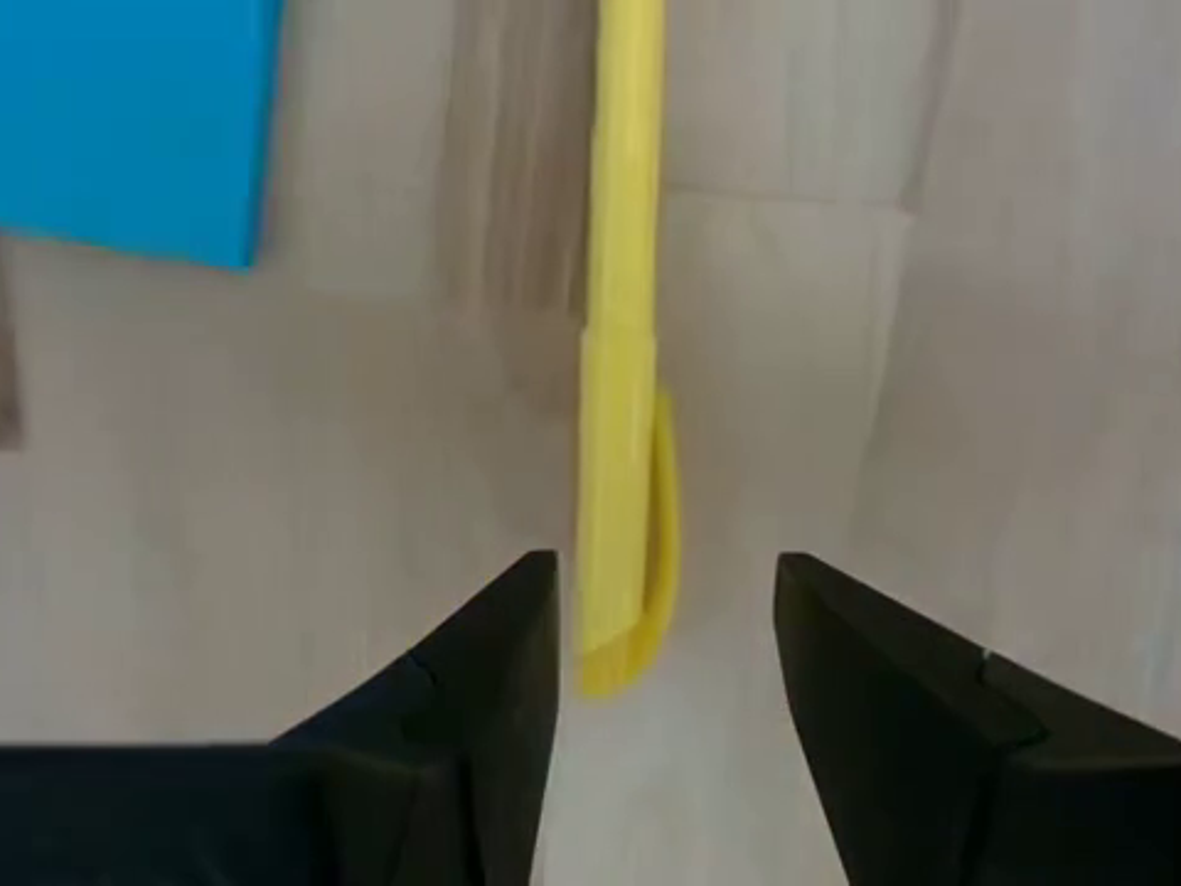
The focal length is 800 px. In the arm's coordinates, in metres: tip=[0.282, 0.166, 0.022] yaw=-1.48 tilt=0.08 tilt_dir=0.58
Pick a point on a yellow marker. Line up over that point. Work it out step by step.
Yellow marker: pixel (628, 520)
Going straight down, the gripper lands at: (659, 542)
Error right in the picture ≈ -0.005 m
Error up in the picture ≈ 0.003 m
Picture right, in the arm's axes = (cos(yaw), sin(yaw)) = (cos(-1.48), sin(-1.48)) = (0.091, -0.996)
Picture up, in the arm's axes = (-sin(yaw), cos(yaw)) = (0.996, 0.091)
Move = error right × picture right + error up × picture up = -0.005 × (0.091, -0.996) + 0.003 × (0.996, 0.091) = (0.003, 0.005) m
Target = tip + move = (0.282, 0.166) + (0.003, 0.005) = (0.285, 0.171) m
Distance to move = √(0.003² + 0.005²) = 0.006 m
Already lined up (within 0.02 m)? 0.006 < 0.02, so yes
